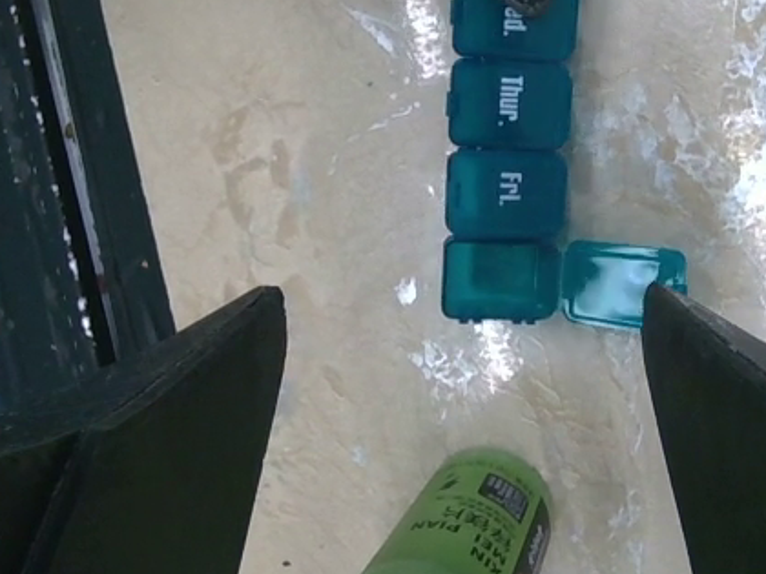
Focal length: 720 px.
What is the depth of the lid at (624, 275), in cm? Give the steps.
Physical size ≈ 2.6 cm
Edges: (620, 327), (627, 246)
Size in pixels = √((627 - 620)² + (327 - 246)²) = 81 px
Distance = focal length · physical size / size in pixels = 720 · 2.6 / 81 = 23.1 cm
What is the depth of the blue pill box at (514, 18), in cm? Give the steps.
Physical size ≈ 4.1 cm
Edges: (451, 18), (577, 18)
Size in pixels = 577 - 451 = 126 px
Distance = focal length · physical size / size in pixels = 720 · 4.1 / 126 = 23.4 cm
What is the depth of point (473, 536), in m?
0.211
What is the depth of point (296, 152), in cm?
28.5
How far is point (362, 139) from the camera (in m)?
0.278
